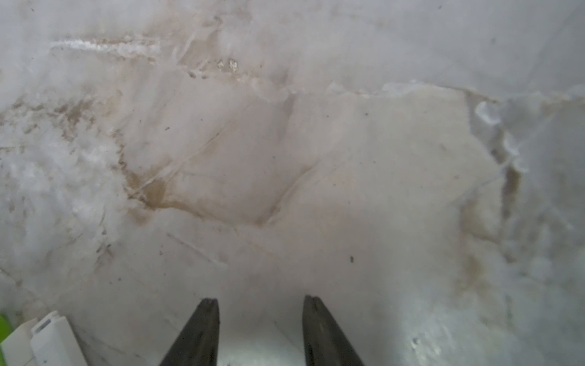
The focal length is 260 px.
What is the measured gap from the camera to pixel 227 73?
0.11 m

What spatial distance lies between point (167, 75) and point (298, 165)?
2.84 inches

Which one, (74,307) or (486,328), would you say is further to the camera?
(74,307)

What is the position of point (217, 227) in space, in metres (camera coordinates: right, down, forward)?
(-0.032, 0.017, 0.108)

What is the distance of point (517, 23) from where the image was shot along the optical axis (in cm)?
9.3

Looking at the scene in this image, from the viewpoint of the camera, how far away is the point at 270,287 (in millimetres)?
105

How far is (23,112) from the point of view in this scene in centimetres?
12.3

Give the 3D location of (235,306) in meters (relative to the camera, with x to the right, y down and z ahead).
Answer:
(-0.024, 0.047, 0.107)

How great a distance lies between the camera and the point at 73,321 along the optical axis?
118 mm

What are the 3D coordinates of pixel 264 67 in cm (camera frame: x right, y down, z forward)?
(-1.2, -4.5, 10.5)

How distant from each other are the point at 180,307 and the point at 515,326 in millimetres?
120

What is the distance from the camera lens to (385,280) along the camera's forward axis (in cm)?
9.9

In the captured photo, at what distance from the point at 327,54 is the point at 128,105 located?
0.09 meters

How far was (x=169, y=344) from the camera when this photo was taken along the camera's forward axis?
111 millimetres

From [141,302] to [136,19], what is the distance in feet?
0.41

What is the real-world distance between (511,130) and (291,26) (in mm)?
85

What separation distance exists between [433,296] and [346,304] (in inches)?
1.14

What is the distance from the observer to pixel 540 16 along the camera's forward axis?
92 millimetres

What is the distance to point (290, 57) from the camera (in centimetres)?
10.3

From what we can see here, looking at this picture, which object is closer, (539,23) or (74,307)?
(539,23)
